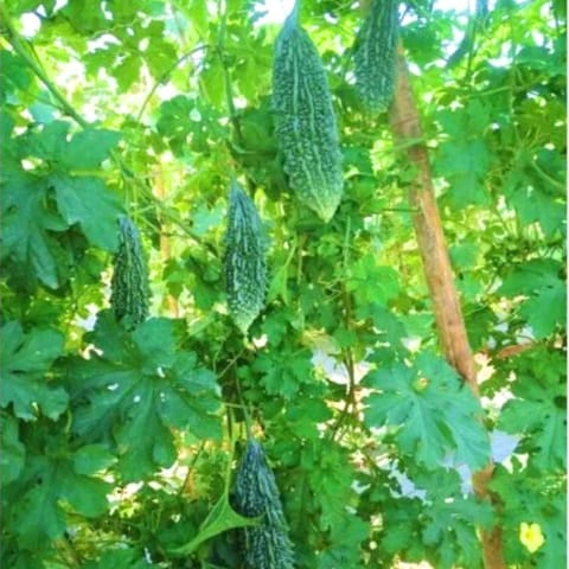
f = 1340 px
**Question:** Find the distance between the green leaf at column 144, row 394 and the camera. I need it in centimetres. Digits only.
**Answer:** 118.3

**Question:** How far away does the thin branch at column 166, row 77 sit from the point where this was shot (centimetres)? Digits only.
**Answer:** 138.2

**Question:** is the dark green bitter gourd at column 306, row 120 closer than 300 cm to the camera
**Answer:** Yes.

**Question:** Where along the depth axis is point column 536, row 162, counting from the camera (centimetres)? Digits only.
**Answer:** 128.9

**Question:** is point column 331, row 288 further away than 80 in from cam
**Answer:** No.

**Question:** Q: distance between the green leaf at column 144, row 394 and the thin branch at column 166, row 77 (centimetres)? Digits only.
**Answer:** 36.9

